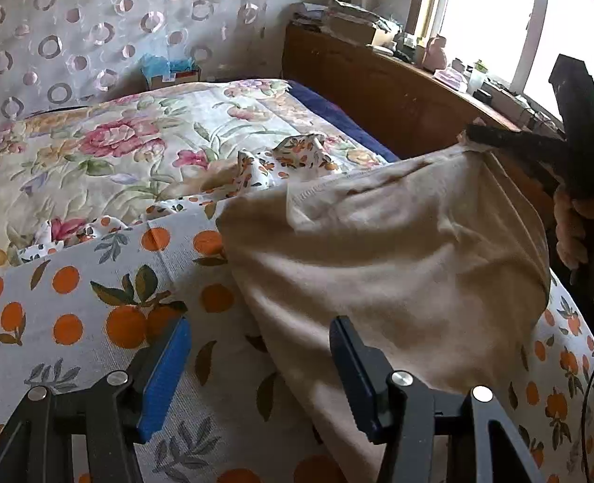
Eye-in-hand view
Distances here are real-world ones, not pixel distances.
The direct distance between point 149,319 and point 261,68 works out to 2028mm.
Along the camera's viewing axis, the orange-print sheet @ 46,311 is 112mm out.
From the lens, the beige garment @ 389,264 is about 148mm away.
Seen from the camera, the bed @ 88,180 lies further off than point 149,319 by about 404mm.
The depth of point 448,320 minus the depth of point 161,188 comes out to -423mm.
